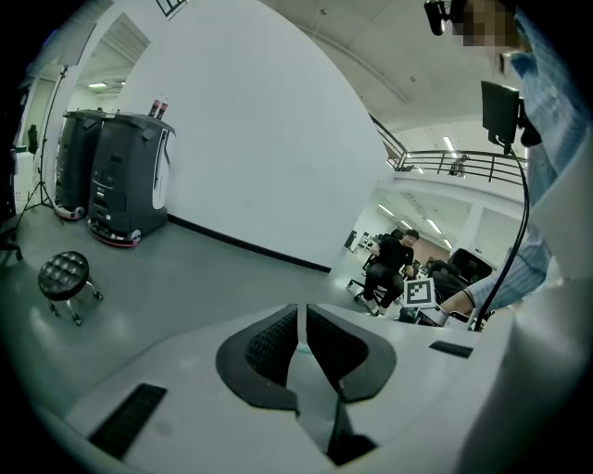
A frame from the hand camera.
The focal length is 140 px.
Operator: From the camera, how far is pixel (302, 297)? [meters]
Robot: 1.39m
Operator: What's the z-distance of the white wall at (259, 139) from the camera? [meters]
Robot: 1.28m
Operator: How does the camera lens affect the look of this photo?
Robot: The wide fisheye lens bends straight lines and leaves the corners dark.
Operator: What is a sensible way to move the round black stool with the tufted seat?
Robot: Hold it by the seat and roll it slowly so that it doesn't tip over.
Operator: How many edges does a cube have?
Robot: 12 edges
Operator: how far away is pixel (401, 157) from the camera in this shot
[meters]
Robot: 3.50m
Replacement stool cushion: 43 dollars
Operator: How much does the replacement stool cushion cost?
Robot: 43 dollars
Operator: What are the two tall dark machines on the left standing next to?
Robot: A white wall
